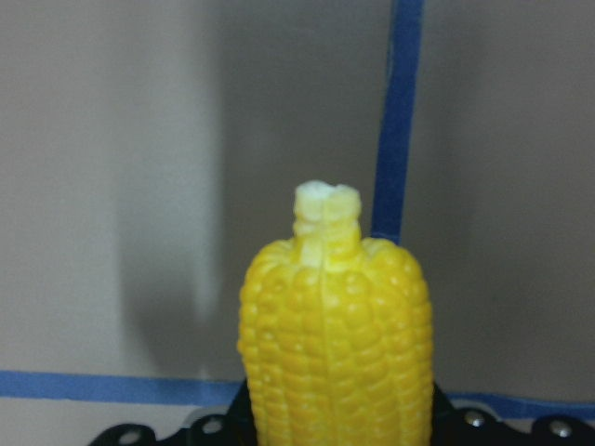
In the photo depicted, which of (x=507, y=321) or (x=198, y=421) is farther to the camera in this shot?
(x=507, y=321)

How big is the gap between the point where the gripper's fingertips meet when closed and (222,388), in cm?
4.1

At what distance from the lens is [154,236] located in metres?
0.146

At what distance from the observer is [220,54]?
13.8 cm

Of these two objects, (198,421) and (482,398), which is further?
(482,398)

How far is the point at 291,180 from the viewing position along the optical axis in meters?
0.145

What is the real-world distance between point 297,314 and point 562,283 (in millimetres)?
106

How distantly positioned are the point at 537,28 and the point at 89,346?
0.608ft

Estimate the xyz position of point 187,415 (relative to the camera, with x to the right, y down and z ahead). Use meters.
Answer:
(-0.041, 0.070, 0.157)

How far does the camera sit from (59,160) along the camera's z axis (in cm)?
14.1

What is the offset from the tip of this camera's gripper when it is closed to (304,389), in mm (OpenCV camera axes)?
(-11, -16, -53)

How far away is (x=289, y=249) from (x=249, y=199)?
0.133 feet

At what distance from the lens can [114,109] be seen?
0.458 ft

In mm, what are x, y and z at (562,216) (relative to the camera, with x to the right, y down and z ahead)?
(91, -3, 149)

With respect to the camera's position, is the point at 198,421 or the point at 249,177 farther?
the point at 249,177

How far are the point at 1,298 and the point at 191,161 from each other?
0.269 feet

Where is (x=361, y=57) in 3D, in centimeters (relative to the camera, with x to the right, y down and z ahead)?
(2.0, -5.4, 13.9)

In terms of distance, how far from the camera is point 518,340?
0.156 meters

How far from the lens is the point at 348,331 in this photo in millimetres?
102

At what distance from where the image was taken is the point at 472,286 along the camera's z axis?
0.152m

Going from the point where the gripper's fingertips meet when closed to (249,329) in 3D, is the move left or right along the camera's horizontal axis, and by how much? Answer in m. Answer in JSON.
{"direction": "left", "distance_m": 0.025}

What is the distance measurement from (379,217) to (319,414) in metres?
0.068

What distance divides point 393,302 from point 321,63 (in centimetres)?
8.0

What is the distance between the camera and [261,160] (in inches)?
5.64
